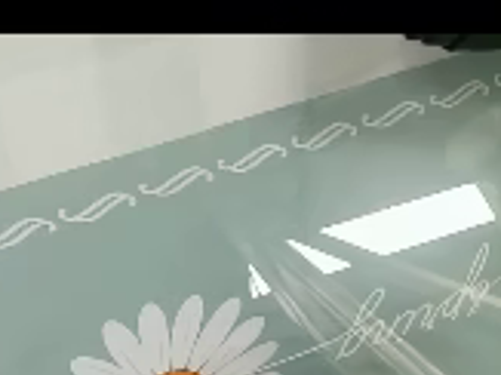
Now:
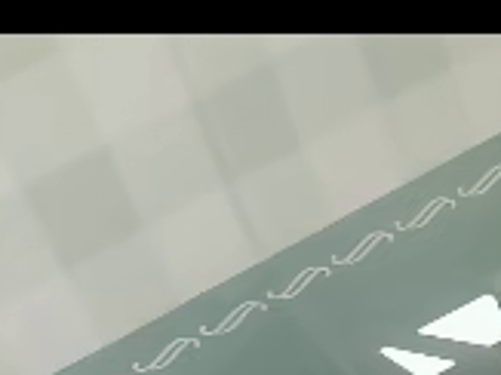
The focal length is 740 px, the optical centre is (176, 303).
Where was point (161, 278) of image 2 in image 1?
[192, 95]
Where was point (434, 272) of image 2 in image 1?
[444, 157]
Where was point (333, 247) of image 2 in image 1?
[364, 106]
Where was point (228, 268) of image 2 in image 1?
[261, 103]
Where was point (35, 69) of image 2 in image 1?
out of view
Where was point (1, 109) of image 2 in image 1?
out of view
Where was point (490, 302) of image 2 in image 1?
[480, 201]
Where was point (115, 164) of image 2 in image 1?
out of view
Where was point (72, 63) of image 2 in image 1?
out of view
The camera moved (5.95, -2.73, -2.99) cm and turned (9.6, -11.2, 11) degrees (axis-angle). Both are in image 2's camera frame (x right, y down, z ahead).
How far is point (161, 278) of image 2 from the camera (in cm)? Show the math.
In image 1: (192, 95)
Lens distortion: small
With the camera's turn undone = (192, 95) rotated by (-9.6, 11.2, -11) degrees = (308, 208)
Shift in x = 308 - 161 = 147 px
Pixels from centre = 308 - 176 = 132 px
Depth = (focal length · move right - pixels from centre · move ahead) / shift = (740 · 5.95 - 132 · (-2.99)) / 147 = (4403 - (-394.68)) / 147 = 4797.68 / 147 = 32.6 cm
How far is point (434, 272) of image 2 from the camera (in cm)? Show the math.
In image 1: (444, 157)
Lens distortion: small
With the camera's turn undone = (444, 157) rotated by (-9.6, 11.2, -11) degrees = (588, 209)
Shift in x = 588 - 434 = 154 px
Pixels from centre = 588 - 176 = 412 px
Depth = (focal length · move right - pixels from centre · move ahead) / shift = (740 · 5.95 - 412 · (-2.99)) / 154 = (4403 - (-1231.88)) / 154 = 5634.88 / 154 = 36.6 cm
